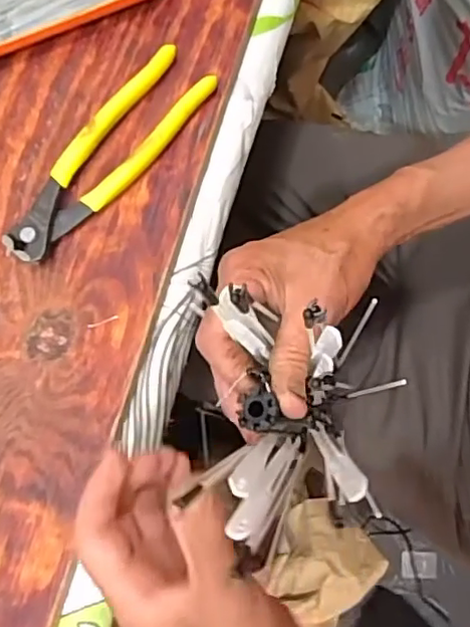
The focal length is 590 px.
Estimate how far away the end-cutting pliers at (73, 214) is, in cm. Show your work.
Edge pixels: (19, 262), (208, 75)
Physical size parallel to the image plane ≈ 17.2 cm
Size in the image = √((208 − 19)² + (262 − 75)²) = 266 px
Distance from the camera = focal length × physical size ÷ size in the image = 590 × 17.2 ÷ 266 = 38.2 cm
